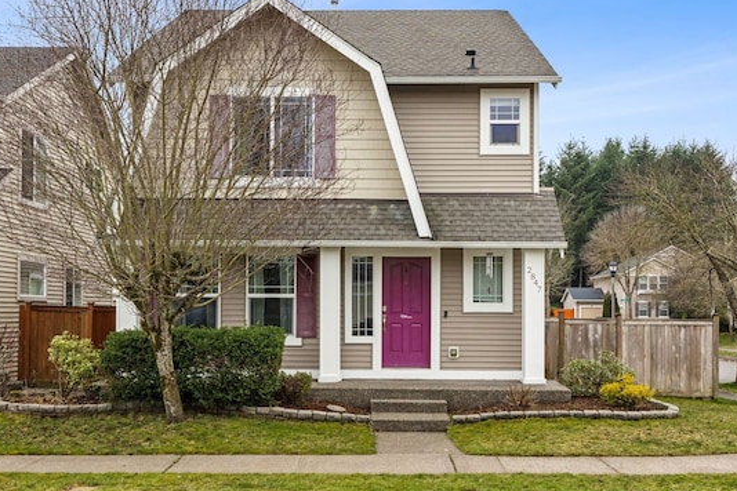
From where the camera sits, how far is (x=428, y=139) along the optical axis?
15.6 meters

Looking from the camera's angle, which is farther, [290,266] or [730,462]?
[290,266]

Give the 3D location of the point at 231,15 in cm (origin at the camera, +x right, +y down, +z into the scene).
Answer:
(-195, -326, 1138)

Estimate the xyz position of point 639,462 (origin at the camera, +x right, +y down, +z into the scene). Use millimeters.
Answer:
(3412, 2735, 10246)

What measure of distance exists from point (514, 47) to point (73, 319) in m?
10.7

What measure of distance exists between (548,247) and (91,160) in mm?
7725

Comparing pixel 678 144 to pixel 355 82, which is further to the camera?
pixel 678 144

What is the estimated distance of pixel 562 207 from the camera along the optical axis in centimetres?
5443

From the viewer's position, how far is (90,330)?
16251 millimetres

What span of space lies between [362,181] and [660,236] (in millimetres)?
33102

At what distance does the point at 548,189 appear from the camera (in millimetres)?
16028

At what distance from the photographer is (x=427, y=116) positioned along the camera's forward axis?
616 inches

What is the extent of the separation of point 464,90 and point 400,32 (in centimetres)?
327

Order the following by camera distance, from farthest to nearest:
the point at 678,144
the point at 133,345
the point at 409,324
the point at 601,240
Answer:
the point at 678,144 > the point at 601,240 > the point at 409,324 > the point at 133,345

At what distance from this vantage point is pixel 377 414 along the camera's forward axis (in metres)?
13.0

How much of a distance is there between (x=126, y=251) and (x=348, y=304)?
15.9 ft

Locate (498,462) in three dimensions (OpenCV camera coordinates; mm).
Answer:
(1627, 2712, 10132)

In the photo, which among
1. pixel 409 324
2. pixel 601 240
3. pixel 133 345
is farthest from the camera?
pixel 601 240

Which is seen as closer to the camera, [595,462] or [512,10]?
[595,462]

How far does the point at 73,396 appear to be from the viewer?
13475 millimetres

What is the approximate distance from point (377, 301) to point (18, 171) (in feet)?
25.5

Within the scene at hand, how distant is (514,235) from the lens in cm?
1444

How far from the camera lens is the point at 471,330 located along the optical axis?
1502 centimetres
